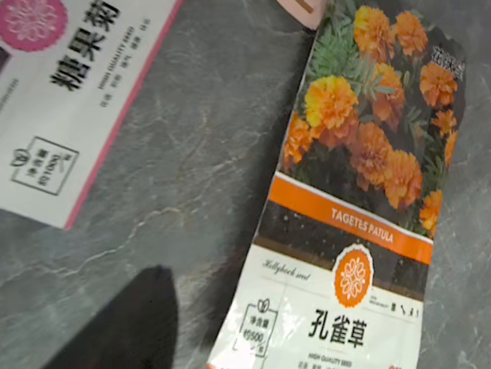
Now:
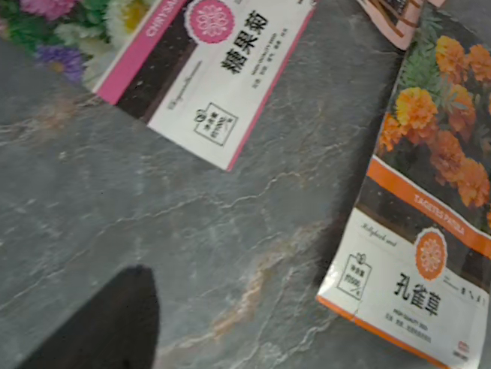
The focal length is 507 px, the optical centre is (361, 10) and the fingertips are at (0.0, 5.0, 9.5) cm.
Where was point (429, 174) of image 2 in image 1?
[348, 181]
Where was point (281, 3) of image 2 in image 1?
out of view
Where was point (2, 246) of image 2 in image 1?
out of view
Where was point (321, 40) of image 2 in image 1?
[202, 27]
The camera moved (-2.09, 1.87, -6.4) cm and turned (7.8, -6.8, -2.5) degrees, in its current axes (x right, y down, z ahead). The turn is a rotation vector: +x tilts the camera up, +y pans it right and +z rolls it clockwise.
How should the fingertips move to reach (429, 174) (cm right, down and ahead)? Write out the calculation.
Same point in image 1: (348, 181)
Lens distortion: small
Corrected for the turn = (348, 181) rotated by (-7.8, 6.8, 2.5) degrees = (400, 263)
Shift in y = 263 - 174 = 89 px
Pixels from centre = 263 - 10 = 253 px
Depth = (focal length * move down - pixels from centre * move ahead) / shift = (507 * 1.87 - 253 * (-6.4)) / 89 = (948.09 - (-1619.2)) / 89 = 2567.29 / 89 = 28.8 cm
Right of the camera: about 3.9 cm
Down from the camera: about 8.8 cm
From the fingertips = (right, down, depth) - fingertips = (3.9, 8.8, 28.8) - (0.0, 5.0, 9.5) = (3.9, 3.8, 19.3) cm
Between the fingers? no
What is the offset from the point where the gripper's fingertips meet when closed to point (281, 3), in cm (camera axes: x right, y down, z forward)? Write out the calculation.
Same point in image 1: out of view, so can't triangulate
Depth by eye: about 27.8 cm
Right of the camera = (x - centre x) * depth / focal length = (281 - 361) * 27.8 / 507 = -4.4 cm
Down from the camera = (y - centre y) * depth / focal length = (3 - 10) * 27.8 / 507 = -0.4 cm
From the fingertips = (right, down, depth) - fingertips = (-4.4, -0.4, 27.8) - (0.0, 5.0, 9.5) = (-4.4, -5.4, 18.3) cm
Between the fingers? no
